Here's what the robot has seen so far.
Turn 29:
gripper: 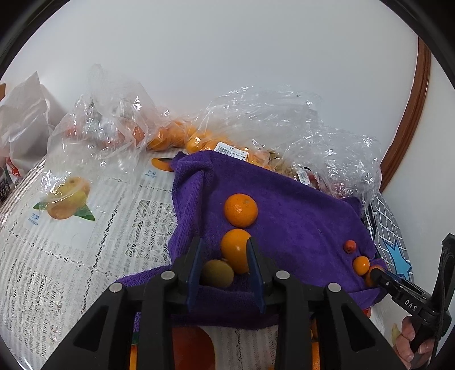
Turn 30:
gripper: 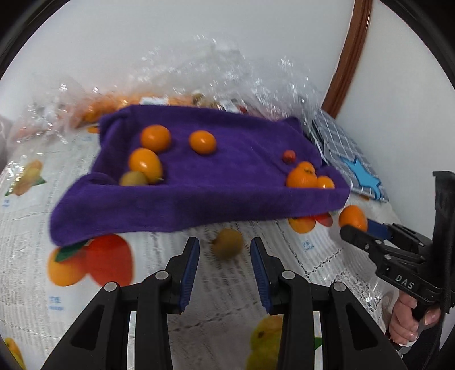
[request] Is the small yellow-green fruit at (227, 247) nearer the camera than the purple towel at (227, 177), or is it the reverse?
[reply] The small yellow-green fruit
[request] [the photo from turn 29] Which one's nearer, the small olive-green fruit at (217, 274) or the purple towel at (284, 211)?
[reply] The small olive-green fruit
